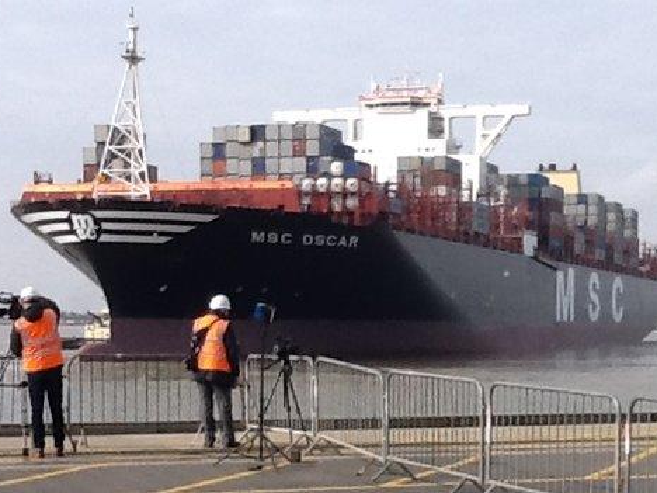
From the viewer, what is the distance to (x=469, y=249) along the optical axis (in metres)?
45.1

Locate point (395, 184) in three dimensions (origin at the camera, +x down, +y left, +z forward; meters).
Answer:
(-2.00, -2.15, 42.25)

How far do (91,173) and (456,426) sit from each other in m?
33.7

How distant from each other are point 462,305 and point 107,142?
43.0 ft

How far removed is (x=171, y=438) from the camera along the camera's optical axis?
12682mm

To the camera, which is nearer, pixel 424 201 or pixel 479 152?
pixel 424 201

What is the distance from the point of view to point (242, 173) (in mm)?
43333

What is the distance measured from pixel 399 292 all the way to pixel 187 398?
59.9 feet

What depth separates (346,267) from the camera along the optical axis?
128 feet

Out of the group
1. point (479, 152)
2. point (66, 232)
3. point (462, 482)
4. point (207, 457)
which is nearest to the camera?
point (462, 482)

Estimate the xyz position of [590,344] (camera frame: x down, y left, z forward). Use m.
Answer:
(4.64, -12.37, 61.62)

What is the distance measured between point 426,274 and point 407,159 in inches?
364

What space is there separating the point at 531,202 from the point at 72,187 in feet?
64.6

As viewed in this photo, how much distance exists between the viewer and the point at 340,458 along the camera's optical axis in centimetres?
1132

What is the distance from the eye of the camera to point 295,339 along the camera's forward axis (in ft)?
127

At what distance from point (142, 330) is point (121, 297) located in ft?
3.82

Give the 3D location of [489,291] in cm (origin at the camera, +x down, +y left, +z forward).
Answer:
(163, -582, 4732)

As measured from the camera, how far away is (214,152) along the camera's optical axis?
43.8 metres

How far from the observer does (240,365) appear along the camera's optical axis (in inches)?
514

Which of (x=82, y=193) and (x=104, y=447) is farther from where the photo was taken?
(x=82, y=193)

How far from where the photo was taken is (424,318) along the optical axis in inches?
1674

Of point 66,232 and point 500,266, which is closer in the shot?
point 66,232

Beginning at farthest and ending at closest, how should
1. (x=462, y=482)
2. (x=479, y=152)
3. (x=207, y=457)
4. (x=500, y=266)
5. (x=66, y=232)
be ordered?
(x=479, y=152) → (x=500, y=266) → (x=66, y=232) → (x=207, y=457) → (x=462, y=482)
